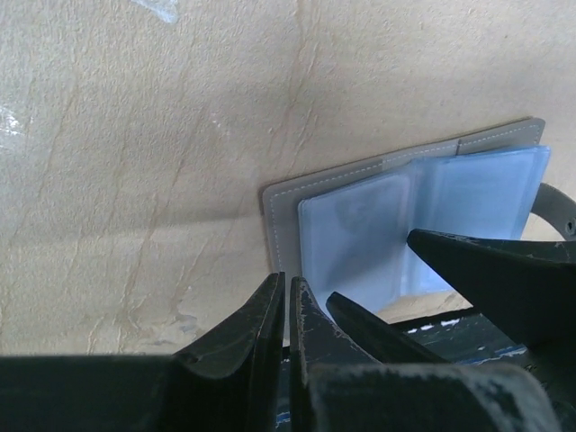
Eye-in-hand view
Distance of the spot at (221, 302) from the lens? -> 197 millimeters, roughly.
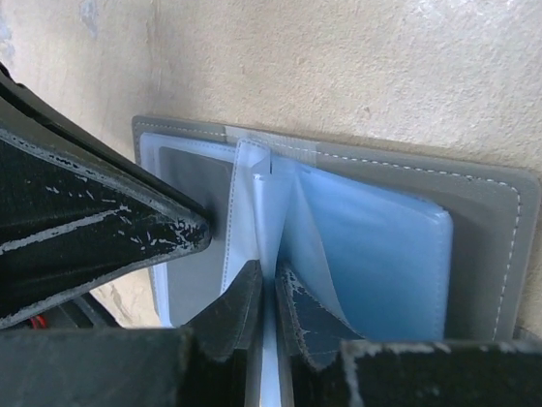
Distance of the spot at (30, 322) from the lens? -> 325 millimeters, roughly.
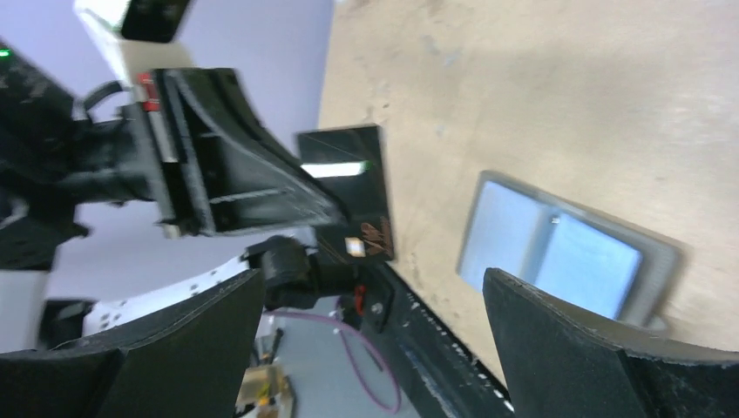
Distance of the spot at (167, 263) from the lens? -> 714 millimeters, roughly.
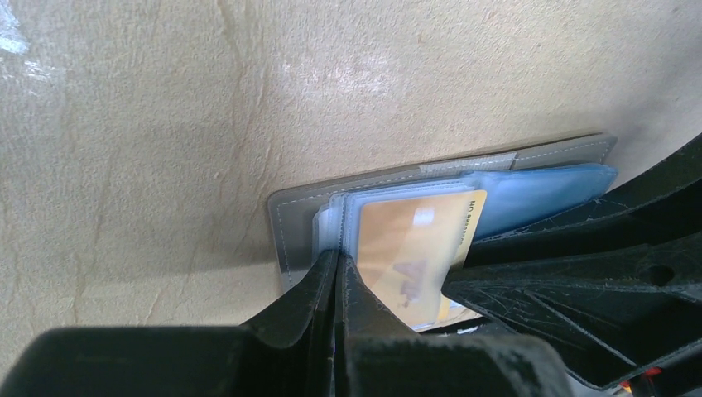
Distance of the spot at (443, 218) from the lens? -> 149 millimeters, roughly.
